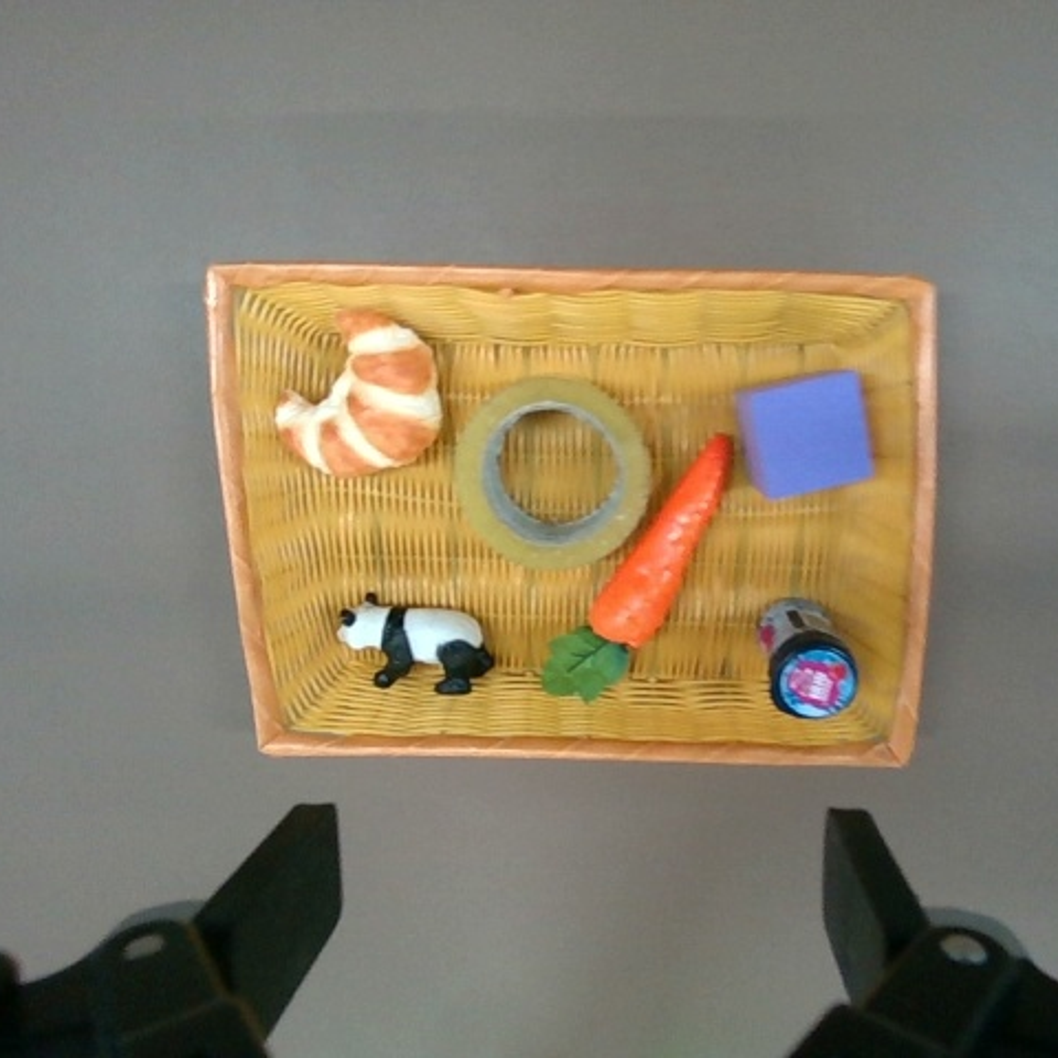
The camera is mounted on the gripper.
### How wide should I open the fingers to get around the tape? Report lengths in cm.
around 11.0cm

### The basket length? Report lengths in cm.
around 39.9cm

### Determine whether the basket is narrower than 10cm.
no

